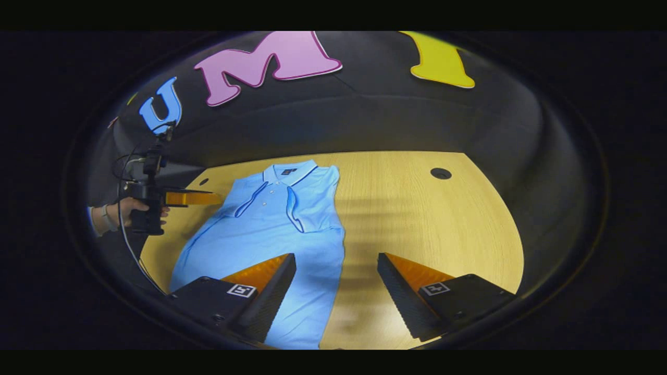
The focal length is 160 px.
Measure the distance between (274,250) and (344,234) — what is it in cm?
13.2

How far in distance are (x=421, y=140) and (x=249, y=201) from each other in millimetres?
540

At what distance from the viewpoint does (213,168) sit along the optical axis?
1.903ft

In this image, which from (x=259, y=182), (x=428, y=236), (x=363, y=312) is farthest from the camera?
(x=259, y=182)

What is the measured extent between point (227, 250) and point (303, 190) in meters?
0.243

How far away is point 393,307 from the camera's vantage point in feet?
0.517

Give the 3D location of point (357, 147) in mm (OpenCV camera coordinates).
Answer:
(72, -187, 463)

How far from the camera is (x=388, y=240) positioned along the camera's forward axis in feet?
0.813

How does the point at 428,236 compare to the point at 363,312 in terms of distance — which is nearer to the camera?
the point at 363,312

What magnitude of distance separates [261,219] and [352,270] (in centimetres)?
23.1

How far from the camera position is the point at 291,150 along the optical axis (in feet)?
1.642

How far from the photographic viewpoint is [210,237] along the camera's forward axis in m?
0.286

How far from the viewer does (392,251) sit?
0.231 metres

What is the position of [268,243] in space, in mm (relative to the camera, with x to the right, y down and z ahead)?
(-126, 95, 274)

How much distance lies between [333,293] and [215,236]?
0.313 m

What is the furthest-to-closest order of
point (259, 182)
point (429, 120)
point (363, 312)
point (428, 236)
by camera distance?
point (259, 182), point (429, 120), point (428, 236), point (363, 312)

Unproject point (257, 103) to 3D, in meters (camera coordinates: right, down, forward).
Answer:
(-0.209, -0.299, 0.306)

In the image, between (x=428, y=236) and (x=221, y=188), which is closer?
(x=428, y=236)

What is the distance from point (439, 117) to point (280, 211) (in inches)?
19.96

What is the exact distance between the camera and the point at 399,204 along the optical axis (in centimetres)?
30.1

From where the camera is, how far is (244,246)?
10.66 inches

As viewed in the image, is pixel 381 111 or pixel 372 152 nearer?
pixel 381 111

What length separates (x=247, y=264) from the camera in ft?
0.780
